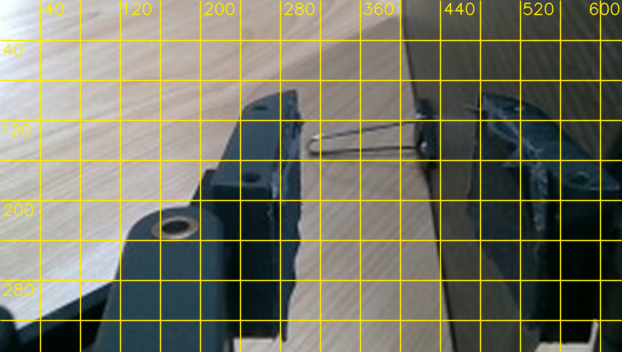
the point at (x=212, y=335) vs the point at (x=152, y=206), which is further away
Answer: the point at (x=152, y=206)
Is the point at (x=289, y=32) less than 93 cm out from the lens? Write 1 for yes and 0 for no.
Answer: 1
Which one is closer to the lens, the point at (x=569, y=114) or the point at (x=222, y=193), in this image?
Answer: the point at (x=222, y=193)
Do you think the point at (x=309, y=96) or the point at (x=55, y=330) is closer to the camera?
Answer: the point at (x=55, y=330)
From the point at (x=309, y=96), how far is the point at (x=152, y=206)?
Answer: 12.3 cm
